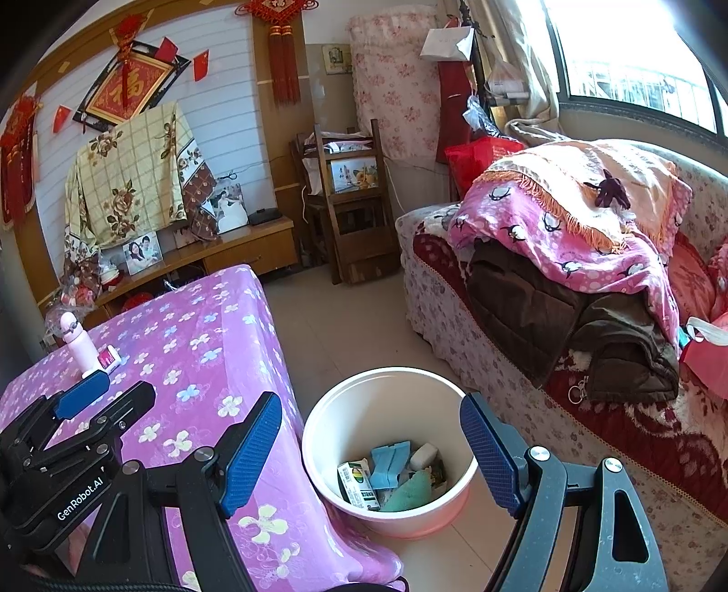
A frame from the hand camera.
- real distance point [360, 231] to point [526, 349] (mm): 1163
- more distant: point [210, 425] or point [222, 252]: point [222, 252]
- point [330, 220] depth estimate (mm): 1366
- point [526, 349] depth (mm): 472
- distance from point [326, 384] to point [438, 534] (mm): 625
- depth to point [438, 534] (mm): 504
